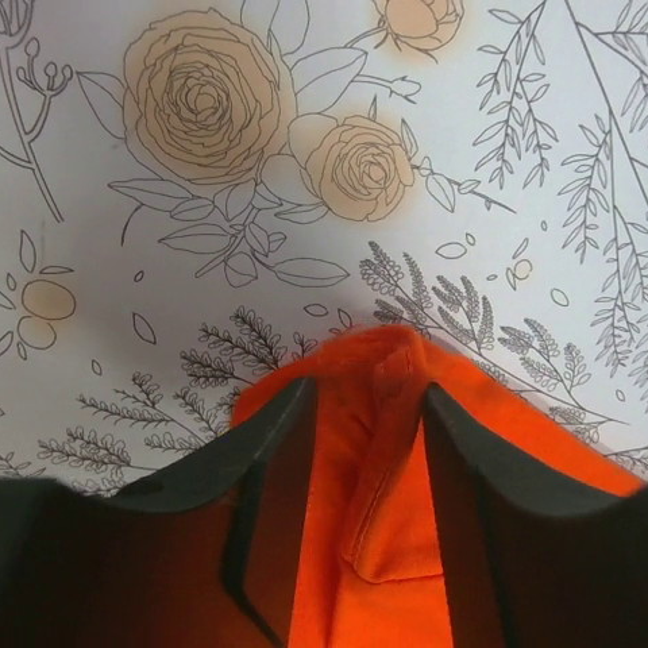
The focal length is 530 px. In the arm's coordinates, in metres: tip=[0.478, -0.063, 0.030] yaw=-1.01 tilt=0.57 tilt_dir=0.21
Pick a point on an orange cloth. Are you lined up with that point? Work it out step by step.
Orange cloth: pixel (370, 581)
Going straight down, the gripper lands at: (364, 390)
Gap right in the image ≈ 0.000 m
Gap up in the image ≈ -0.064 m
Image right, in the arm's axes = (cos(yaw), sin(yaw)) = (cos(-1.01), sin(-1.01)) = (0.532, -0.847)
Image up, in the arm's axes = (-sin(yaw), cos(yaw)) = (0.847, 0.532)
Move = gap right · image right + gap up · image up = 0.000 · (0.532, -0.847) + (-0.064) · (0.847, 0.532) = (-0.054, -0.034) m
Goal = tip + move = (0.478, -0.063) + (-0.054, -0.034) = (0.424, -0.097) m
Distance to move = √((-0.054)² + (-0.034)²) = 0.064 m
Lined up (within 0.02 m)? 0.064 ≥ 0.02, so no
